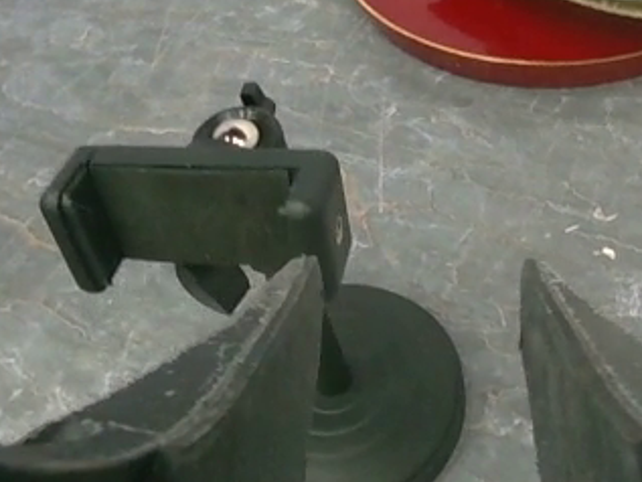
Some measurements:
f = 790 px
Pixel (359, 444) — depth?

34.1 cm

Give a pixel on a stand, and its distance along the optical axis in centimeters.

(387, 395), 34.9 cm

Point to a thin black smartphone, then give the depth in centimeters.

I don't see the thin black smartphone anywhere in the frame.

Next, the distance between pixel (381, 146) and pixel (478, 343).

14.2 cm

